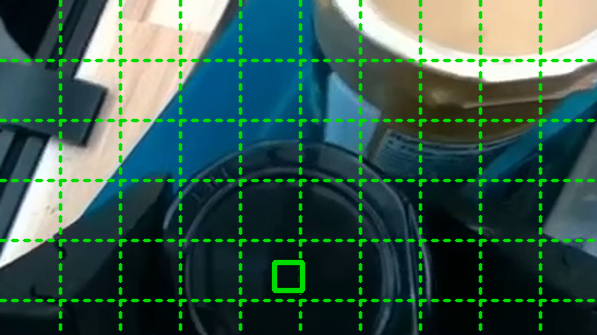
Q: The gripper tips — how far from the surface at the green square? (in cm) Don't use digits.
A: Three centimetres
